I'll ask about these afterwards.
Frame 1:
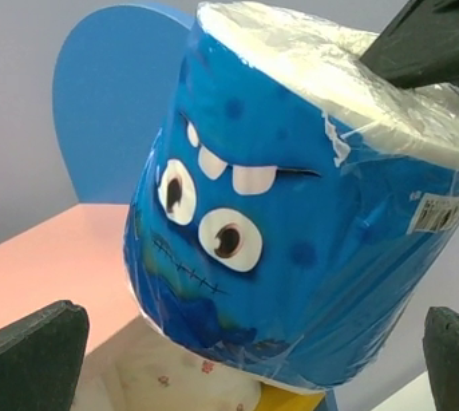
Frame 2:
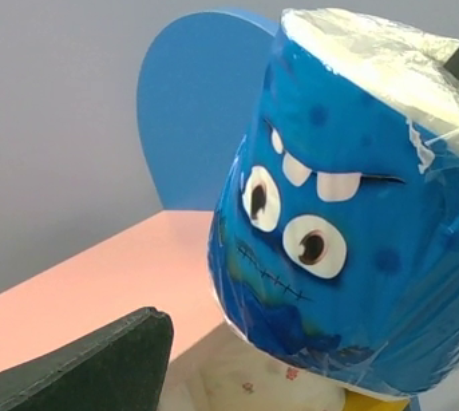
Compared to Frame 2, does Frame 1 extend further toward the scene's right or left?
right
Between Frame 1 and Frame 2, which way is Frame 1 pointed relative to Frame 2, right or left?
right
